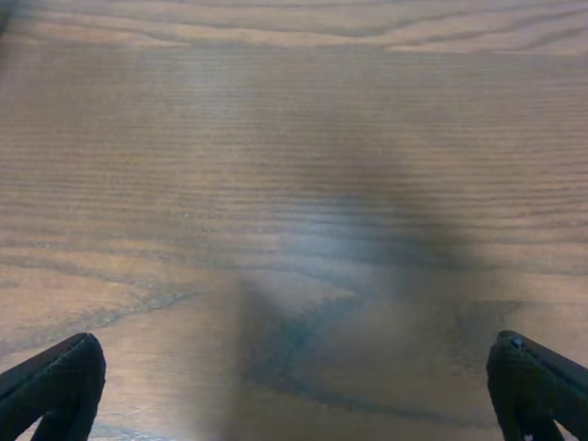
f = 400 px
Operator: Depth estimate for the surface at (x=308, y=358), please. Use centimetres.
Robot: About 17.8 cm.
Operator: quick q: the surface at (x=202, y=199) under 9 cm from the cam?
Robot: No.
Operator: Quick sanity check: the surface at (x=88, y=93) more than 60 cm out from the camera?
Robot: No.
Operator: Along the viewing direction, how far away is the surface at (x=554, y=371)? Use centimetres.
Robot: About 7.4 cm.
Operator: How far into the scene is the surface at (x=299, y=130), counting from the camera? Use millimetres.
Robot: About 242 mm.
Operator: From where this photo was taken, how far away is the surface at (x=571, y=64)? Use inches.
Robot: About 10.7 in.
